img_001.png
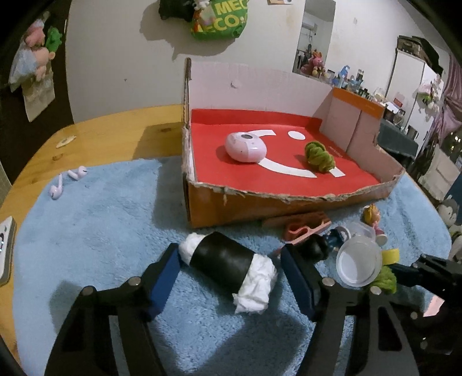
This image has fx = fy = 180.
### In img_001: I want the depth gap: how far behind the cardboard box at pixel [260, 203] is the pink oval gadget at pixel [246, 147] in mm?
74 millimeters

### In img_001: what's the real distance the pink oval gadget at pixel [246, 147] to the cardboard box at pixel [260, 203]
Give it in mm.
95 millimeters

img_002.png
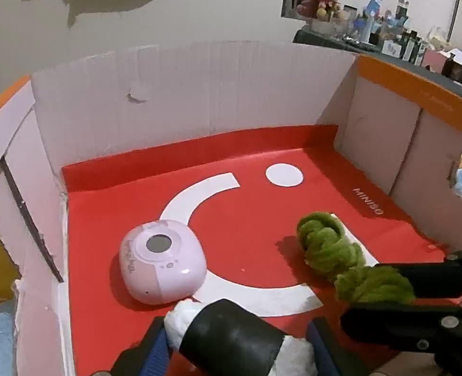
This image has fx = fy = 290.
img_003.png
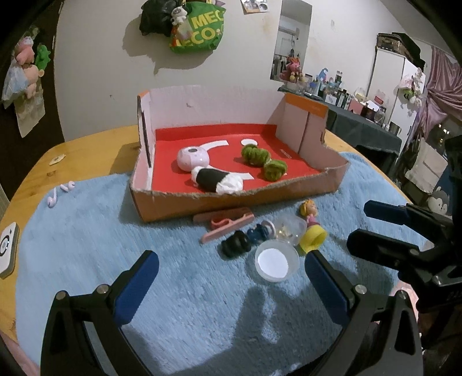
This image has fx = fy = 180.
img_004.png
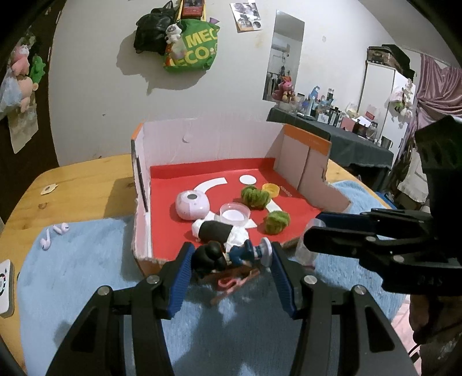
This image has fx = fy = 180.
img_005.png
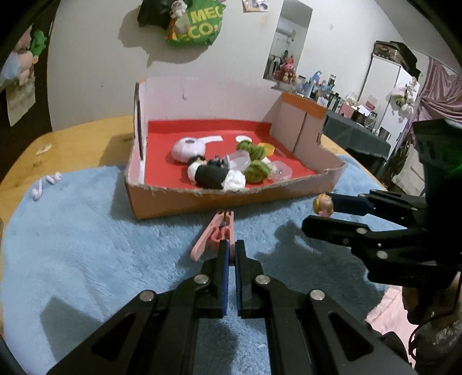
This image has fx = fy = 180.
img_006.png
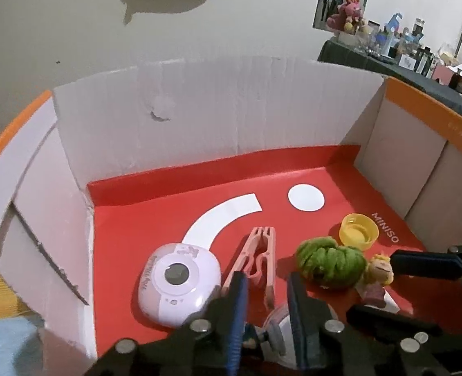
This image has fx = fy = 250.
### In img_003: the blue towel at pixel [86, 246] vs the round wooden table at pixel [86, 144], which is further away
The round wooden table

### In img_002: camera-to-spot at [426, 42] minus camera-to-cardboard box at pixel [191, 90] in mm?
1069 millimeters

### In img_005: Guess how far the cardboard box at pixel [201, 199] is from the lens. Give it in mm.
146 millimeters

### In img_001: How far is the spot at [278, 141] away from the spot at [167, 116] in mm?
225 millimeters

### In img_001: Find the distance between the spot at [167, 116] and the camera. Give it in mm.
314 millimeters

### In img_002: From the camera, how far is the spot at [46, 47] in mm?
886 millimeters

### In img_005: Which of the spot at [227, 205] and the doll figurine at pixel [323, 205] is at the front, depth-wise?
The doll figurine at pixel [323, 205]

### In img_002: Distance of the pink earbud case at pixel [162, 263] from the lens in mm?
137 millimeters

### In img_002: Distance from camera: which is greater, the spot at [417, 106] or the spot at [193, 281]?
The spot at [417, 106]

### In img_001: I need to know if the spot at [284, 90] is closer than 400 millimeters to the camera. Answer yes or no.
Yes

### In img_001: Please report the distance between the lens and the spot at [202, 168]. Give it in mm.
185 millimeters

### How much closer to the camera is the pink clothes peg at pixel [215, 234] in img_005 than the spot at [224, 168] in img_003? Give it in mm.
123 millimeters

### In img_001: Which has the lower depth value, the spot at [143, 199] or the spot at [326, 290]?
The spot at [326, 290]

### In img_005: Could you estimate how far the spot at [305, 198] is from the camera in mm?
229 millimeters

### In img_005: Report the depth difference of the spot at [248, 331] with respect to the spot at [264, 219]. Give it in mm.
-84 millimeters

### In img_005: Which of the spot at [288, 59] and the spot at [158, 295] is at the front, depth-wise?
The spot at [158, 295]

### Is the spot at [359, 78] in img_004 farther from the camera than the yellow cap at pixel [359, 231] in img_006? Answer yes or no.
Yes

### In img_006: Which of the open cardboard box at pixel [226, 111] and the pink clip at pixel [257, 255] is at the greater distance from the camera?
The open cardboard box

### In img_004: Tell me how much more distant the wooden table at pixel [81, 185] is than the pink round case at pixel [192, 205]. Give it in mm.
56 millimeters

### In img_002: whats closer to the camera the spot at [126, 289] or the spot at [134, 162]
The spot at [126, 289]

